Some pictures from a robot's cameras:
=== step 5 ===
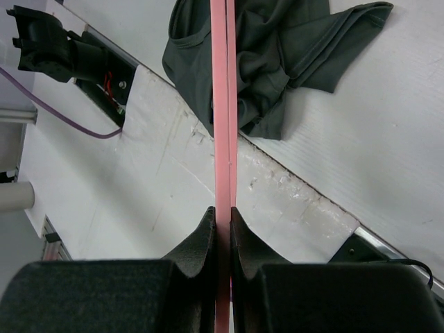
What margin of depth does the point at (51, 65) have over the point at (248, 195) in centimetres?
6.4 centimetres.

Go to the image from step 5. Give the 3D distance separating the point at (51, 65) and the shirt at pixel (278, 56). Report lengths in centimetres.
34.9 centimetres.

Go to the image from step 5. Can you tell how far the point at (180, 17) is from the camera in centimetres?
31.7 centimetres.

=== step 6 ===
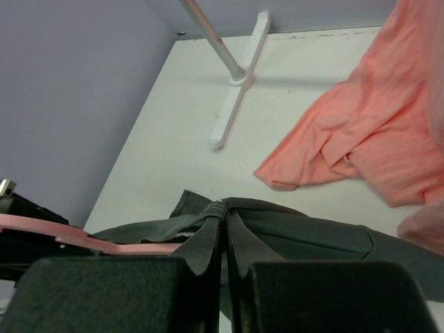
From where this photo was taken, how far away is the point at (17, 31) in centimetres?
60.6 centimetres.

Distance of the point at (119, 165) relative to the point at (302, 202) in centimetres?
55.4 centimetres.

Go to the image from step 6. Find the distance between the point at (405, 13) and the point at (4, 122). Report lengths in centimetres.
83.6 centimetres.

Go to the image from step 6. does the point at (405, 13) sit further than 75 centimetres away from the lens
No.

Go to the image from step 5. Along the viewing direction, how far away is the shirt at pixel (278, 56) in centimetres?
29.0 centimetres.

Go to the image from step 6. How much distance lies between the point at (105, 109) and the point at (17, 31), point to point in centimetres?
26.1 centimetres.

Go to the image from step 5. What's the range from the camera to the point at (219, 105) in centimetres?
12.0 centimetres.

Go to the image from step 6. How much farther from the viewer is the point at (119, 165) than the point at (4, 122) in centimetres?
17.3 centimetres.

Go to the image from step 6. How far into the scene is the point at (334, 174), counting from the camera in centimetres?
46.1 centimetres.

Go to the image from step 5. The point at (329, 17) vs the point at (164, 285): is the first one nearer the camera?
No.

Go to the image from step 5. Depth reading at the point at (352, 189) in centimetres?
28.0 centimetres.

